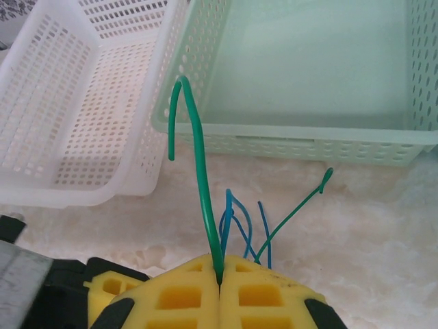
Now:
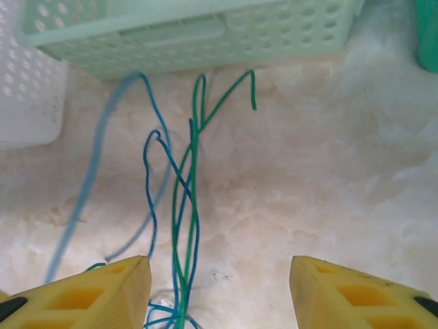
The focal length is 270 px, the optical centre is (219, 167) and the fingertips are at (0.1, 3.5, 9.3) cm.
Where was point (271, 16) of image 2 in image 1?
[356, 142]
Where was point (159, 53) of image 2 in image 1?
[255, 145]
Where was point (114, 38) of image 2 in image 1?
[229, 138]
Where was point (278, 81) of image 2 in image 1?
[348, 180]
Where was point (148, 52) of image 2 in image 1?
[247, 144]
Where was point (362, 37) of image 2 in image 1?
[425, 158]
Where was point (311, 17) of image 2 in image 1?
[387, 146]
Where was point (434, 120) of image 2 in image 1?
out of view
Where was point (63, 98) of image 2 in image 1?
[161, 160]
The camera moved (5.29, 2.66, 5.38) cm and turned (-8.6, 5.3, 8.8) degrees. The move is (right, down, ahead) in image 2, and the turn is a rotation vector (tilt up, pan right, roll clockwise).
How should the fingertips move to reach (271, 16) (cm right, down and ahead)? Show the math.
In image 1: (356, 142)
Lens distortion: small
Corrected for the turn = (356, 142) rotated by (8.6, -5.3, -8.8) degrees = (321, 83)
Shift in y = 83 - 16 = 67 px
Pixels from centre = 83 - 167 = -84 px
Depth = (focal length × move down - pixels from centre × move ahead) / shift = (270 × 2.66 - (-84) × 5.38) / 67 = (718.2 - (-451.92)) / 67 = 1170.12 / 67 = 17.5 cm
Right of the camera = (x - centre x) × depth / focal length = (271 - 219) × 17.5 / 270 = 3.4 cm
Down from the camera = (y - centre y) × depth / focal length = (16 - 167) × 17.5 / 270 = -9.8 cm
Offset = (right, down, depth) - fingertips = (3.4, -9.8, 17.5) - (0.1, 3.5, 9.3) = (3.3, -13.3, 8.2) cm
Between the fingers? no
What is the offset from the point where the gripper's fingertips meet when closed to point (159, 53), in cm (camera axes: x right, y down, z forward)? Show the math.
In image 1: (255, 145)
Lens distortion: small
Corrected for the turn = (255, 145) rotated by (8.6, -5.3, -8.8) degrees = (223, 100)
Shift in x = 223 - 159 = 64 px
Pixels from centre = 223 - 219 = 4 px
Depth = (focal length × move right - pixels from centre × move ahead) / shift = (270 × 5.29 - 4 × 5.38) / 64 = (1428.3 - 21.52) / 64 = 1406.78 / 64 = 22.0 cm
Right of the camera = (x - centre x) × depth / focal length = (159 - 219) × 22.0 / 270 = -4.9 cm
Down from the camera = (y - centre y) × depth / focal length = (53 - 167) × 22.0 / 270 = -9.3 cm
Offset = (right, down, depth) - fingertips = (-4.9, -9.3, 22.0) - (0.1, 3.5, 9.3) = (-5.0, -12.8, 12.7) cm
Between the fingers? no
